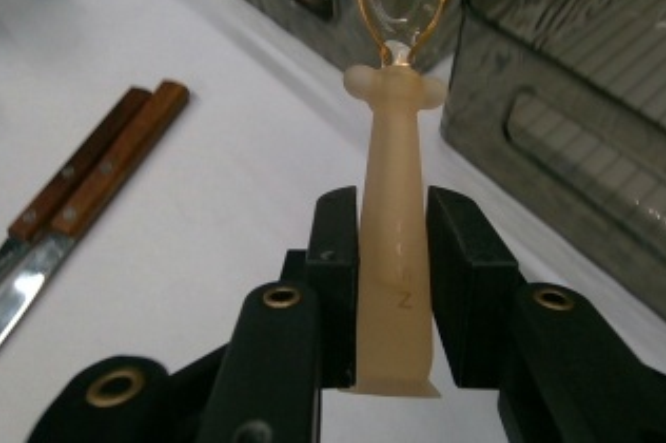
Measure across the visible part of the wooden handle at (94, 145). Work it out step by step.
Actual span ≈ 9.4 cm
Endpoints: (19, 236), (142, 89)
Span in the image = √((142 − 19)² + (236 − 89)²) = 192 px
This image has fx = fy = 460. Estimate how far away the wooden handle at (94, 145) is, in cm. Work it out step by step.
Distance = focal length × actual span / span in the image = 460 × 9.4 / 192 = 22.5 cm
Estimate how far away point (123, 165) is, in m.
0.23
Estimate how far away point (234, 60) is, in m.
0.27
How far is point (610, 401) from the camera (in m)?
0.05
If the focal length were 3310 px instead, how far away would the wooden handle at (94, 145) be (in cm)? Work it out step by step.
Distance = focal length × actual span / span in the image = 3310 × 9.4 / 192 = 162.1 cm
